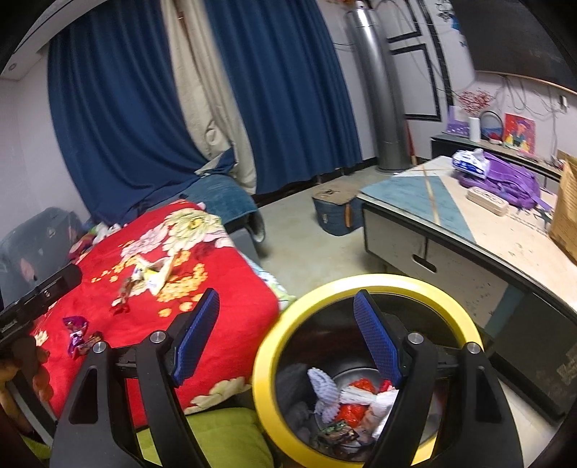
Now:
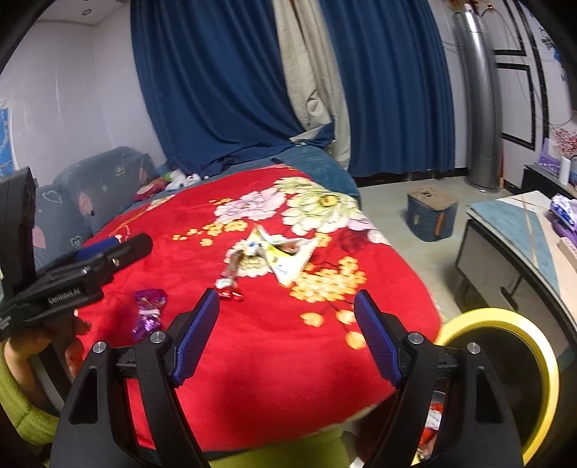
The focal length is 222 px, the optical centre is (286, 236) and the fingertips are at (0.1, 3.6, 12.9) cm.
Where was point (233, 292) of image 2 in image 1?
[123, 307]
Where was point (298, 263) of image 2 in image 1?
[162, 276]
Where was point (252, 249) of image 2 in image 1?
[137, 275]
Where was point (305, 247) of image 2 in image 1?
[166, 263]
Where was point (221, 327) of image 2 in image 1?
[113, 330]
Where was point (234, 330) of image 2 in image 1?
[120, 330]
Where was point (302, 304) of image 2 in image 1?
[161, 304]
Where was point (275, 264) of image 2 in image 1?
[148, 281]
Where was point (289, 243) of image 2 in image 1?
[159, 264]
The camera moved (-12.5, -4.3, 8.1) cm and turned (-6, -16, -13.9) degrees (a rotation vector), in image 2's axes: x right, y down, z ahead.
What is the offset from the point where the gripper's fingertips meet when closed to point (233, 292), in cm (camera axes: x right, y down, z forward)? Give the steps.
Same point in image 1: (123, 307)
Lens distortion: too large to triangulate
Depth by eye ≈ 25.4 cm
Right of the camera ≈ -6.4 cm
Down from the camera ≈ 6.6 cm
Offset = (right, down, depth) - fingertips = (-6.4, 6.6, 25.4) - (0.1, 3.6, 12.9) = (-6.5, 3.0, 12.5) cm
Would the fingertips close on that exact spot? no
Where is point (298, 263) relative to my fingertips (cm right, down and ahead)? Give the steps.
Same point in image 1: (162, 276)
Lens distortion: too large to triangulate
Depth by eye ≈ 27.3 cm
Right of the camera = (x - centre x) × depth / focal length = (298 - 286) × 27.3 / 222 = 1.5 cm
Down from the camera = (y - centre y) × depth / focal length = (263 - 236) × 27.3 / 222 = 3.3 cm
Offset = (right, down, depth) - fingertips = (1.5, 3.3, 27.3) - (0.1, 3.6, 12.9) = (1.4, -0.3, 14.4) cm
Would the fingertips close on that exact spot? no
